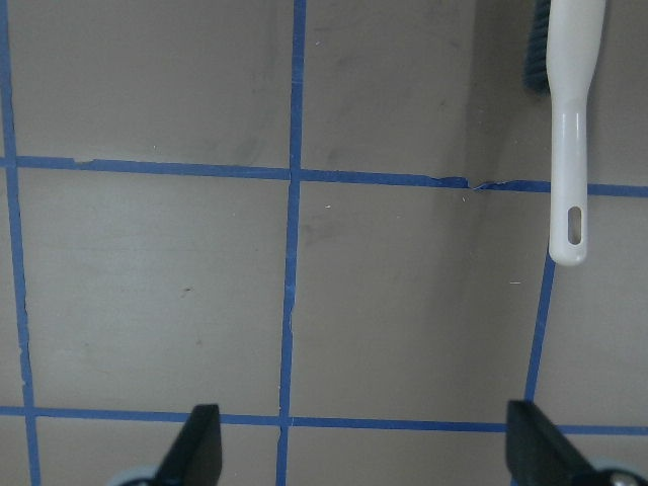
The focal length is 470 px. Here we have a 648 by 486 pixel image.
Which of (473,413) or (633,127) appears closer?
(633,127)

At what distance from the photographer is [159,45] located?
1.268ft

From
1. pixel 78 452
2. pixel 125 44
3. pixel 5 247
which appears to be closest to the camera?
pixel 125 44

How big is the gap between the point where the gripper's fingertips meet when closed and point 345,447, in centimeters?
34.1

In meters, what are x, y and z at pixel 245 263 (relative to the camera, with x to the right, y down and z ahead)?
(-0.077, 0.022, 0.427)

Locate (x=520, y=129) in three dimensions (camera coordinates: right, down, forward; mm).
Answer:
(166, -96, 407)

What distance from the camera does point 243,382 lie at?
0.451 m

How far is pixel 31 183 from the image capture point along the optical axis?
1.336ft

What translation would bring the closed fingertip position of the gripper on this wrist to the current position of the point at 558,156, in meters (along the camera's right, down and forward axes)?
(0.159, -0.122, 0.188)

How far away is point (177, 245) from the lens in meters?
0.422

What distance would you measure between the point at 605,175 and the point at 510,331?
16.5 cm

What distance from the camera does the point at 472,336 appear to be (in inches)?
17.54

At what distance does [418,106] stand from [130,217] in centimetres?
27.1

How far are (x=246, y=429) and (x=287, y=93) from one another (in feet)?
1.053

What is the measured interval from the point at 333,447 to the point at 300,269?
186mm

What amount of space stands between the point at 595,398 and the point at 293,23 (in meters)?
0.452

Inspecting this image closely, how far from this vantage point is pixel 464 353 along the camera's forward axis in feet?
1.474

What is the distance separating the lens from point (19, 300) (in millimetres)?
429

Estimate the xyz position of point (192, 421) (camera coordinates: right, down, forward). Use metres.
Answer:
(-0.039, 0.051, 0.132)

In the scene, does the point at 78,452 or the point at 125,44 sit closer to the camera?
the point at 125,44

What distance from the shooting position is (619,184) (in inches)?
16.49

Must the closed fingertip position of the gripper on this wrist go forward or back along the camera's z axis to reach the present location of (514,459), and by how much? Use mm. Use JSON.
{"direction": "back", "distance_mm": 21}

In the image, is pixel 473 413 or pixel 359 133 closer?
pixel 359 133

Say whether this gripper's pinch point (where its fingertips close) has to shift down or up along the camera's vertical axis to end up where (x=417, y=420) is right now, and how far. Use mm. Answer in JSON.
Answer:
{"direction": "down", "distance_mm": 119}

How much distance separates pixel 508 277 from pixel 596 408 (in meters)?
0.169

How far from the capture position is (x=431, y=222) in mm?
422

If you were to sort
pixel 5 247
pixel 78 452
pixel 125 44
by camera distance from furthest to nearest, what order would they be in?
1. pixel 78 452
2. pixel 5 247
3. pixel 125 44
